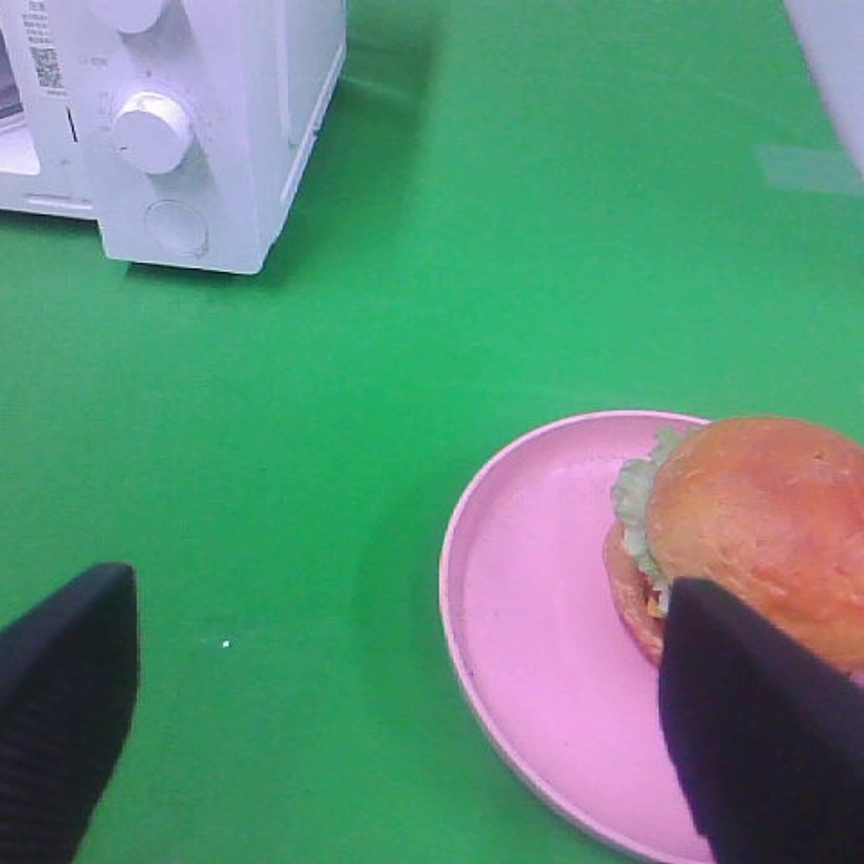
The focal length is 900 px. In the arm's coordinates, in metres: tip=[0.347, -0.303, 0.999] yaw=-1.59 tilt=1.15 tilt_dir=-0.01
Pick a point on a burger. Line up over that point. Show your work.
Burger: pixel (780, 542)
Spot straight below the gripper: below the picture
Error right in the picture ≈ 0.130 m
Error up in the picture ≈ 0.122 m
Picture right, in the arm's axes = (cos(yaw), sin(yaw)) = (cos(-1.59), sin(-1.59)) = (-0.019, -1.000)
Picture up, in the arm's axes = (-sin(yaw), cos(yaw)) = (1.000, -0.019)
Move = error right * picture right + error up * picture up = 0.130 * (-0.019, -1.000) + 0.122 * (1.000, -0.019) = (0.120, -0.132) m
Goal = tip + move = (0.347, -0.303) + (0.120, -0.132) = (0.467, -0.435) m
Length of the move = sqrt(0.120^2 + (-0.132)^2) = 0.178 m
Lined up already (within 0.02 m)? 0.178 >= 0.02, so no
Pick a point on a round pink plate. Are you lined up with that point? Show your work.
Round pink plate: pixel (528, 614)
Spot straight below the gripper: below the picture
Error right in the picture ≈ 0.053 m
Error up in the picture ≈ 0.143 m
Picture right, in the arm's axes = (cos(yaw), sin(yaw)) = (cos(-1.59), sin(-1.59)) = (-0.019, -1.000)
Picture up, in the arm's axes = (-sin(yaw), cos(yaw)) = (1.000, -0.019)
Move = error right * picture right + error up * picture up = 0.053 * (-0.019, -1.000) + 0.143 * (1.000, -0.019) = (0.142, -0.056) m
Goal = tip + move = (0.347, -0.303) + (0.142, -0.056) = (0.489, -0.359) m
Length of the move = sqrt(0.142^2 + (-0.056)^2) = 0.153 m
Lined up (within 0.02 m)? 0.153 >= 0.02, so no
